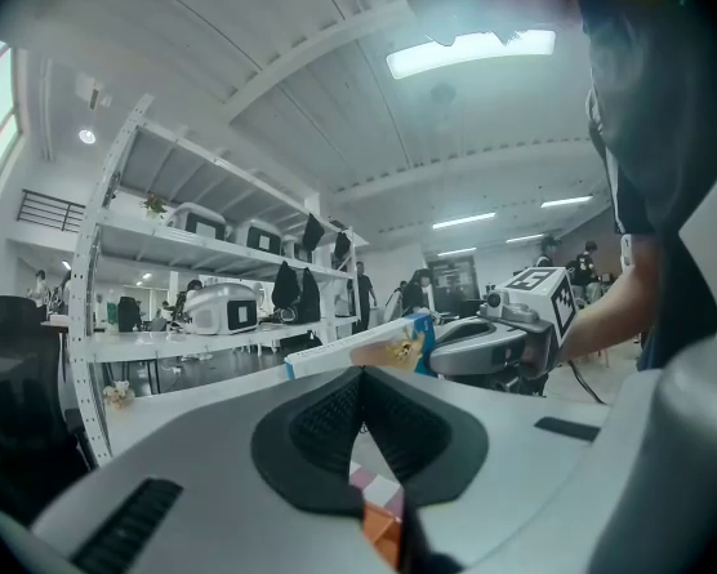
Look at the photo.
Work out how much farther point (283, 147) lies from the camera than point (232, 188) does. -> Seen from the camera, point (283, 147) lies further off than point (232, 188) by about 82.8 cm.
what's the real distance point (201, 308) to point (384, 239) -> The distance separating point (201, 308) and point (384, 239) is roughly 437.1 cm.
Point (324, 145) and point (191, 310): distance? -> The direct distance between point (324, 145) and point (191, 310) works out to 202.7 cm.
Which object has the greater depth, point (201, 308) or point (384, 239)? -> Between point (201, 308) and point (384, 239), the more distant from the lens is point (384, 239).
Compare the depth of point (240, 383) and point (324, 145); which is closer to the camera? -> Checking point (240, 383) against point (324, 145), the one with less depth is point (240, 383).
how far away is point (191, 310) from the camera in this shot -> In this image, the depth of point (191, 310) is roughly 80.2 cm.
Give an estimate of the distance between point (283, 147) and point (232, 188). -> Point (283, 147) and point (232, 188) are 127.4 cm apart.
